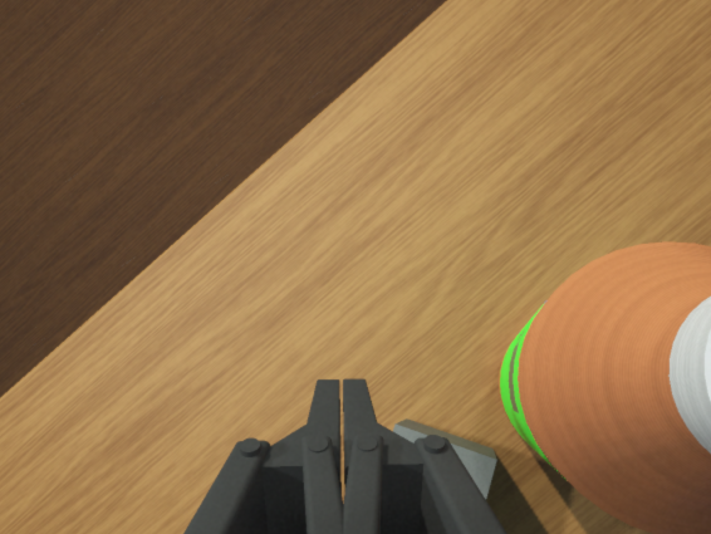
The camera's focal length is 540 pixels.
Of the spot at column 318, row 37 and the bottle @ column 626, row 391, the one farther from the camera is the spot at column 318, row 37.
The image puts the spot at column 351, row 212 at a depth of 0.28m.
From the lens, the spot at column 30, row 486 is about 0.28m away.
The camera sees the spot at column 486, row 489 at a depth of 0.20m.
